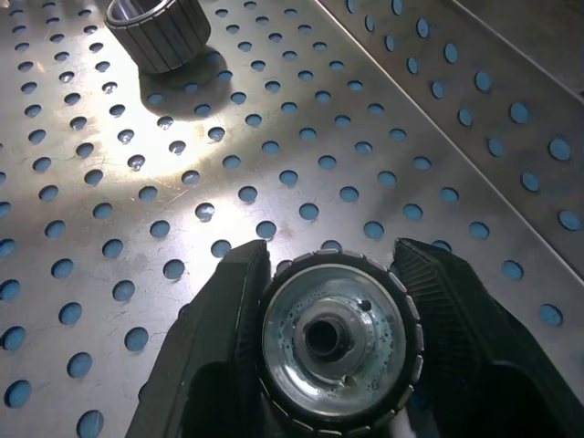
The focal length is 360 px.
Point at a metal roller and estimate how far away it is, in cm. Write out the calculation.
Position in the image: (162, 34)
Endpoints: (116, 36), (208, 36)
Size in pixels = 208 - 116 = 92 px
Actual size ≈ 3.7 cm
Distance = focal length × actual size / size in pixels = 360 × 3.7 / 92 = 14.5 cm
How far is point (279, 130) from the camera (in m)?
0.139
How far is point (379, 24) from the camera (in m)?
0.147
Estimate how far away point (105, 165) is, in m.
0.135
